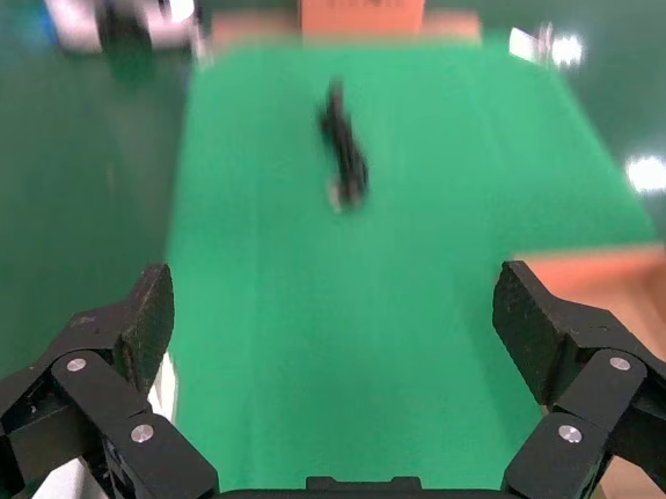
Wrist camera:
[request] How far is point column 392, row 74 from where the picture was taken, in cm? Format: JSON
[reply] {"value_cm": 81.7}
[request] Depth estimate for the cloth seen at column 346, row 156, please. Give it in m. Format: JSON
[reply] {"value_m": 0.673}
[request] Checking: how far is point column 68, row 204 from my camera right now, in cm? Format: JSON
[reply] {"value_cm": 61.7}
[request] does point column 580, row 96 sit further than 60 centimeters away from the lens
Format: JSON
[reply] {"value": true}
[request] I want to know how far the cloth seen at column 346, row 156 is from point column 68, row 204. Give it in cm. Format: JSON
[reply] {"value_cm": 36.1}
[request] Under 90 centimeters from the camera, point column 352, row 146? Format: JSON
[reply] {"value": true}
